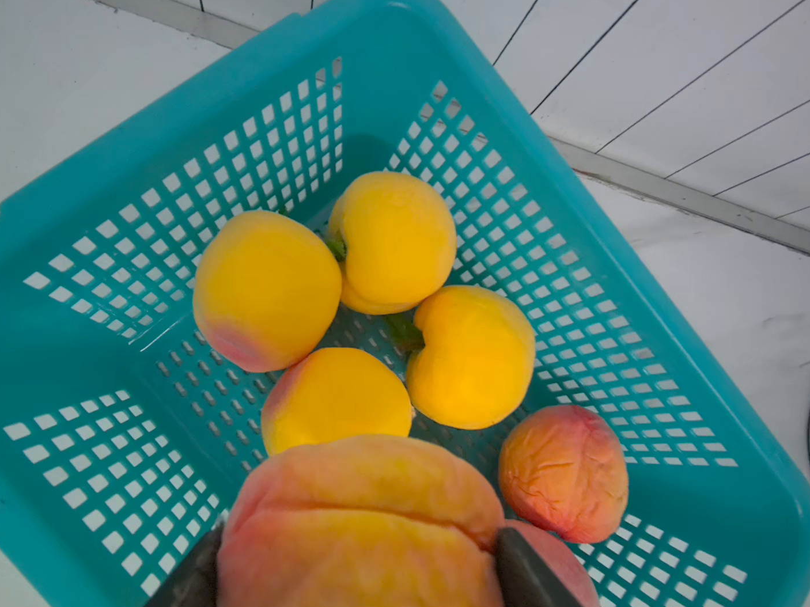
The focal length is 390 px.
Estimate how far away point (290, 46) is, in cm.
16.6
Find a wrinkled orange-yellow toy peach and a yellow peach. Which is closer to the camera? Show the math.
Wrinkled orange-yellow toy peach: pixel (358, 580), depth: about 7.5 cm
Yellow peach: pixel (266, 297), depth: about 17.8 cm
Depths: 7.5 < 17.8
Answer: wrinkled orange-yellow toy peach
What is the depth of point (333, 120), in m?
0.22
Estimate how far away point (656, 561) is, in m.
0.23
